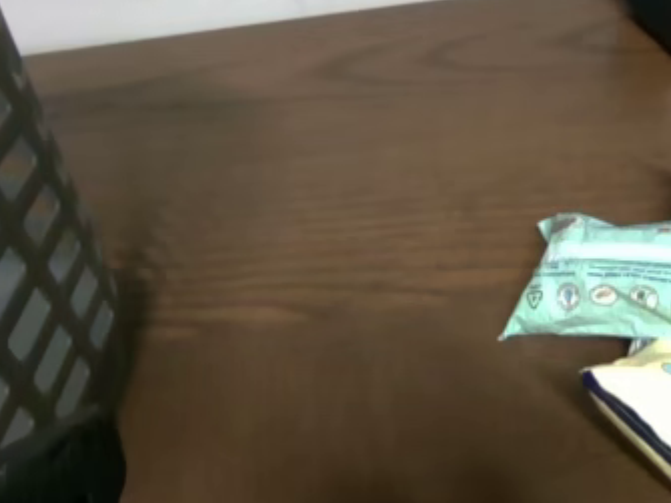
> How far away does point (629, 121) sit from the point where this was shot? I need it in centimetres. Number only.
41.6
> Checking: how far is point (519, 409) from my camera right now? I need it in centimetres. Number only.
29.6
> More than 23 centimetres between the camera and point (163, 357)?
Yes.
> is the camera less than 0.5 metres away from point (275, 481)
Yes.
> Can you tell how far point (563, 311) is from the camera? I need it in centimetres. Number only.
29.7
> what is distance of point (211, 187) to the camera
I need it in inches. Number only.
17.7
